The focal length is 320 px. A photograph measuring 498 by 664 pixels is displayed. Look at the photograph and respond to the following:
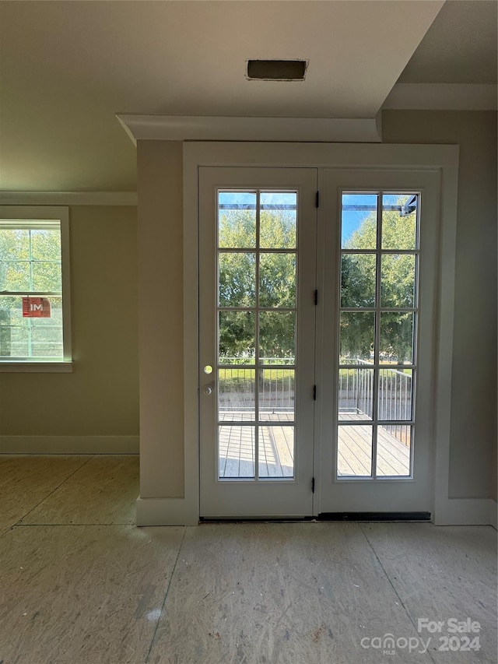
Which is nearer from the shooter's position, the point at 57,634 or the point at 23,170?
the point at 57,634

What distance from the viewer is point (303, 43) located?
4.42 feet

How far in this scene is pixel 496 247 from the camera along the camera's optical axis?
2.00 m

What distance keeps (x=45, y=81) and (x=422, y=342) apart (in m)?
2.55

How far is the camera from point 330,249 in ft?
6.52

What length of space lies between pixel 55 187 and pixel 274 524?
11.0ft

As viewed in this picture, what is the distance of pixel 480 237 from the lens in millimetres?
2008

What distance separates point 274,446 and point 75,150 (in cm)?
250

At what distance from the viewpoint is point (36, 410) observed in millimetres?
3129

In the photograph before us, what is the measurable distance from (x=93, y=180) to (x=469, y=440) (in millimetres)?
3572

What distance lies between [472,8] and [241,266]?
1563mm

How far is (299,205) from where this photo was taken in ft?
6.47

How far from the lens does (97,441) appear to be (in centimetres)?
314

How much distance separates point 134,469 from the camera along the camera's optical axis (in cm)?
281

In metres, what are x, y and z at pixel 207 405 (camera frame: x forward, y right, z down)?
(2.02, -0.27, 0.47)

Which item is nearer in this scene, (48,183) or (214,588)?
(214,588)

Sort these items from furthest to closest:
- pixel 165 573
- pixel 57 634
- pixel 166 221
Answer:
pixel 166 221 → pixel 165 573 → pixel 57 634

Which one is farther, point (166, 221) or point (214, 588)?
point (166, 221)

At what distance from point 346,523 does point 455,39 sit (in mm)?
2752

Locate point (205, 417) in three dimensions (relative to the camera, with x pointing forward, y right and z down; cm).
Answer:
(203, -28, 55)

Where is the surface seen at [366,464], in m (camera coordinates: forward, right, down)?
(2.07, 0.77, 0.87)

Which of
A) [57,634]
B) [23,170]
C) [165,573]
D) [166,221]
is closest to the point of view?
[57,634]

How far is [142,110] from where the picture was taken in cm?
180
